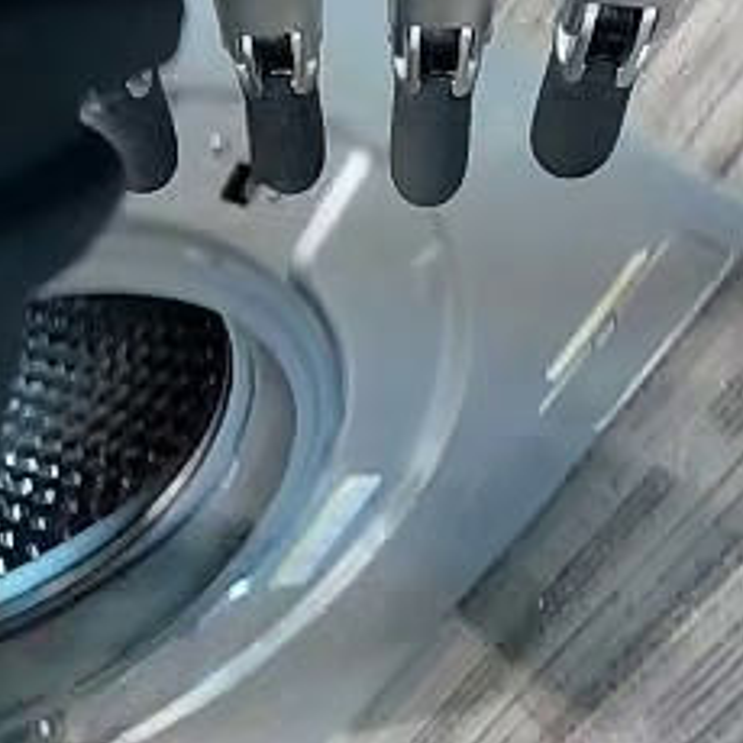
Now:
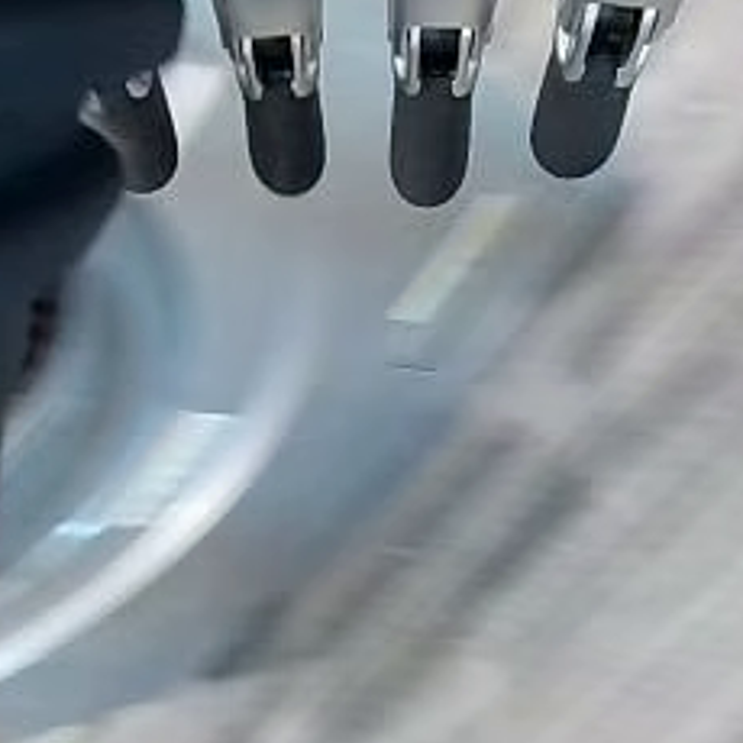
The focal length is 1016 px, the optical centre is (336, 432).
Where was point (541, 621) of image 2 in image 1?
[701, 686]
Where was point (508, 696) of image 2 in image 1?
out of view
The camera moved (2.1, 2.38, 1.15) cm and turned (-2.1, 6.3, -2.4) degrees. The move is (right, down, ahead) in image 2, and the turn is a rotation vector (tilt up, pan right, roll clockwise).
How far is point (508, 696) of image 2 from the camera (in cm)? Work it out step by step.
In image 1: out of view, so can't triangulate
Estimated depth ≈ 74.0 cm
